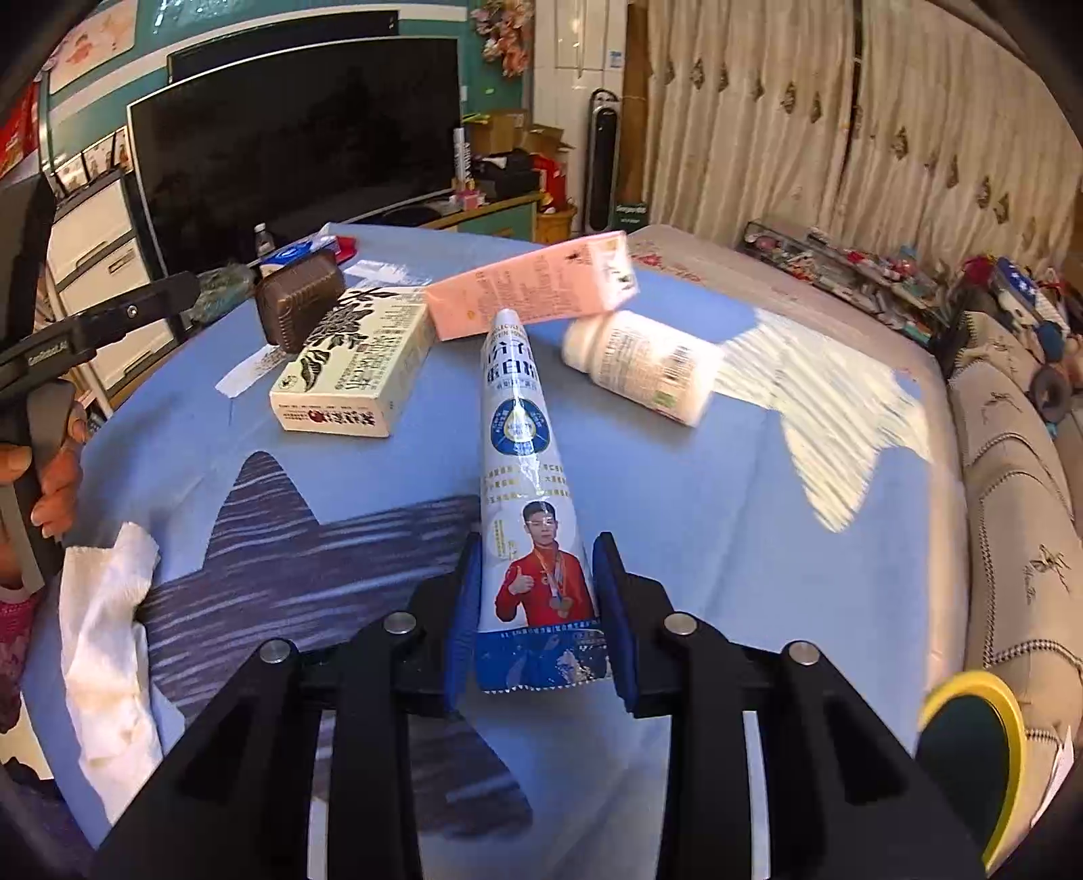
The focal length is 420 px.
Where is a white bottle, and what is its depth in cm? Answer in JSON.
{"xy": [641, 359], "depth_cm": 20.8}
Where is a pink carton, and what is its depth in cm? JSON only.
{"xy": [581, 276], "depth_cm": 19.4}
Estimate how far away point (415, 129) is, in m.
1.42
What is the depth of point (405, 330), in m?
0.23
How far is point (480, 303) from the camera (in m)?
0.23
